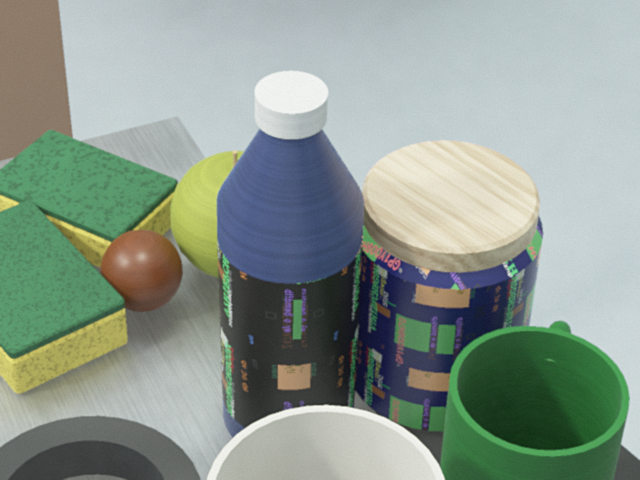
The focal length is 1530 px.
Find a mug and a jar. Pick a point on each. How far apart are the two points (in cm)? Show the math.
Mug: at (534, 408), depth ≈ 68.6 cm
Jar: at (440, 270), depth ≈ 67.7 cm
Offset in the image plane ≈ 7.5 cm
Depth offset = 68.6 − 67.7 = 0.9 cm
Distance = √(offset in the image plane² + depth offset²) = √(7.5² + 0.9²) = 7.6 cm
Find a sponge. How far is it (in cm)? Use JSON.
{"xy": [87, 192], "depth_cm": 83.5}
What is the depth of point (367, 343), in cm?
72.6
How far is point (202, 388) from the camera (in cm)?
76.6
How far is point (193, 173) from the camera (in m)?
0.80
